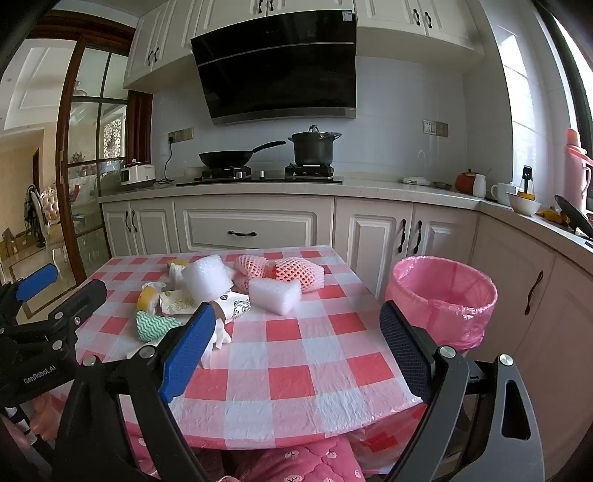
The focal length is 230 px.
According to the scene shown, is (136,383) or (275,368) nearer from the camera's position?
(136,383)

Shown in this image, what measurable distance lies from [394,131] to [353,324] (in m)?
1.220

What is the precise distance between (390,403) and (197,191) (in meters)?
0.970

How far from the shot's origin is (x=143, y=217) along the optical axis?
1047 millimetres

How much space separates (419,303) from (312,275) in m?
0.223

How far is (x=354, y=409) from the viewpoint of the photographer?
22.0 centimetres

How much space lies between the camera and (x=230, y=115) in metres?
1.217

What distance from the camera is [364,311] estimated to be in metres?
0.421

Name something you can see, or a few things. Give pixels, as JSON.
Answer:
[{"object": "pink bag", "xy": [443, 300]}]

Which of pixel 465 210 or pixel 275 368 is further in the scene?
pixel 465 210

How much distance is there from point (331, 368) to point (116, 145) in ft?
6.832

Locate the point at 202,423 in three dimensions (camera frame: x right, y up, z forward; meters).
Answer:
(-0.115, -0.212, 0.192)

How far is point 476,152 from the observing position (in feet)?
3.085

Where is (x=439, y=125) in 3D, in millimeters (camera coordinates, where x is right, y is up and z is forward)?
(862, 734, 1067)

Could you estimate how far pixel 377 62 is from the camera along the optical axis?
1.014 meters

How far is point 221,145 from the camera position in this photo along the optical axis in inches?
55.11

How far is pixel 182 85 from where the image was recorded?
128.9 centimetres

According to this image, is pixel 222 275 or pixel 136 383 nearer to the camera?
pixel 136 383
